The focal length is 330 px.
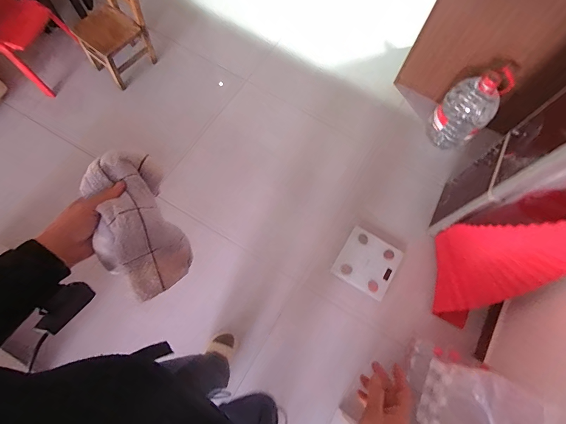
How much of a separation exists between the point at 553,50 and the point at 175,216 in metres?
1.820

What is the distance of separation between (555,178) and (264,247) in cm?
110.2

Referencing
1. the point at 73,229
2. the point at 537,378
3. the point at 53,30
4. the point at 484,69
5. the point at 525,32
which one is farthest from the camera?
the point at 53,30

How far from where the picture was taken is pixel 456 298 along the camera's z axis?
1425 mm

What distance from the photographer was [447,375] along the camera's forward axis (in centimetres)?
107.0

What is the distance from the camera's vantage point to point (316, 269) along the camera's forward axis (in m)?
1.505

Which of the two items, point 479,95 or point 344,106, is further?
point 344,106

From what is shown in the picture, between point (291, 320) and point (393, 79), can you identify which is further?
point (393, 79)

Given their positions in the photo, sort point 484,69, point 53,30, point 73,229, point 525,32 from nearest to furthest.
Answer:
1. point 73,229
2. point 525,32
3. point 484,69
4. point 53,30

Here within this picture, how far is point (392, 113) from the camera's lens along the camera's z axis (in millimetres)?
1887

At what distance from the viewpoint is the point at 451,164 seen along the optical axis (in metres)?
1.768

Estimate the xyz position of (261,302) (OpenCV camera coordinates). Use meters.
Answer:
(-0.095, 0.404, 1.457)

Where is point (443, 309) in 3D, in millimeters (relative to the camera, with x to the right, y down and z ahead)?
(710, 434, 1432)

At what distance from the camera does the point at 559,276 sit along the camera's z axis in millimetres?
1199

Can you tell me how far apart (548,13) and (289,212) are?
1.319m

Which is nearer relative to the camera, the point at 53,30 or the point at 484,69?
the point at 484,69

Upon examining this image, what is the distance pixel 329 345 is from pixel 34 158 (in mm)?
1783

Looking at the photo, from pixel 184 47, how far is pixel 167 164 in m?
0.866

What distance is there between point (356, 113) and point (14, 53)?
1853mm

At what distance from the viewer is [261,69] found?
6.949ft

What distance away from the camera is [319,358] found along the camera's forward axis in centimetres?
138.4

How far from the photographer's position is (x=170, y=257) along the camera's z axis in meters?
0.493

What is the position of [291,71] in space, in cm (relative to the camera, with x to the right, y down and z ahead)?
(5.6, -91.6, 213.2)
